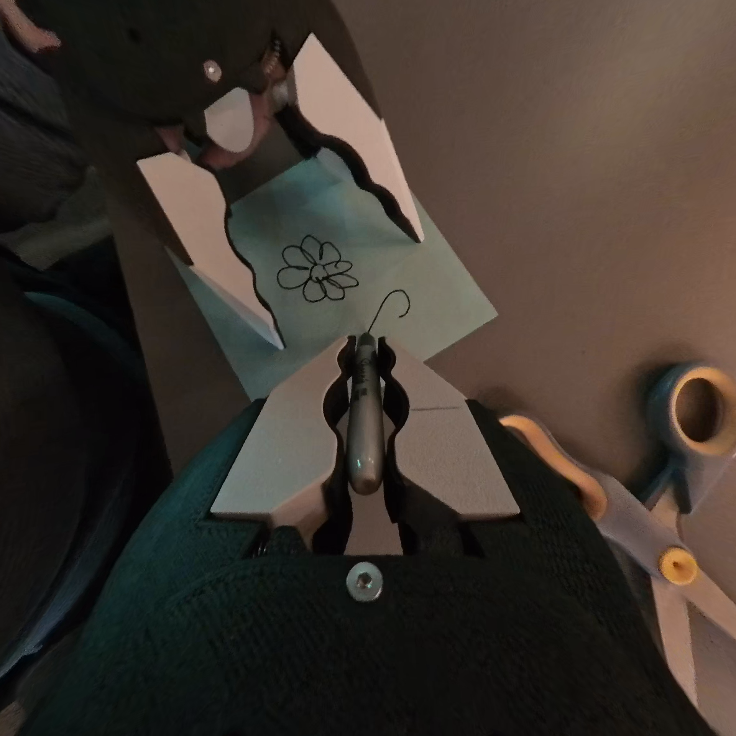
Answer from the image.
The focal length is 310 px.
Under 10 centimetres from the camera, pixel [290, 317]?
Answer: no
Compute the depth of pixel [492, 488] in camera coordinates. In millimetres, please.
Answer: Around 69 millimetres.
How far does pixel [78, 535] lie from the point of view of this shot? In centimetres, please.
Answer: Pixel [78, 535] sits about 21.6 centimetres away.
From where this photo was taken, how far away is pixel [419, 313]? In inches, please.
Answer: Its depth is about 7.4 inches.
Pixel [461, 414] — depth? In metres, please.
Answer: Looks like 0.089 metres.
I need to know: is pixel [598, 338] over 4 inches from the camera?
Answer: yes
